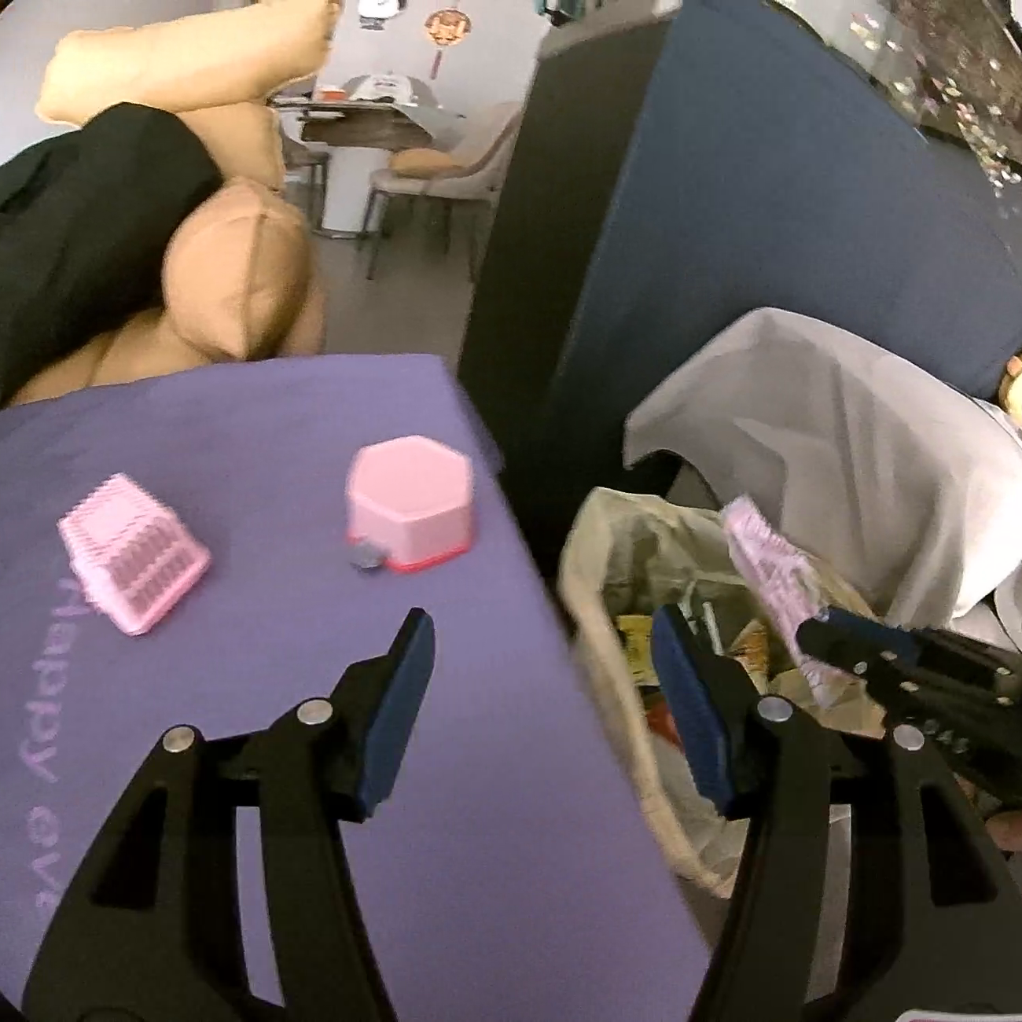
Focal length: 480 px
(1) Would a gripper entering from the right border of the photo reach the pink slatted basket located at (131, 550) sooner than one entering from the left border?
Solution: No
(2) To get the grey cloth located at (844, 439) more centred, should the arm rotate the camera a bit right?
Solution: Yes
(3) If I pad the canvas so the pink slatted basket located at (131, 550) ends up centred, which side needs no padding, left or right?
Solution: Right
